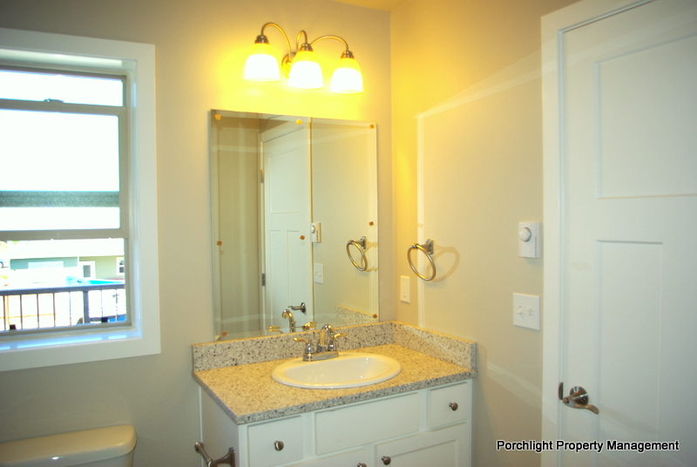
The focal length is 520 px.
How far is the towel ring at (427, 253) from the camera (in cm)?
221.8
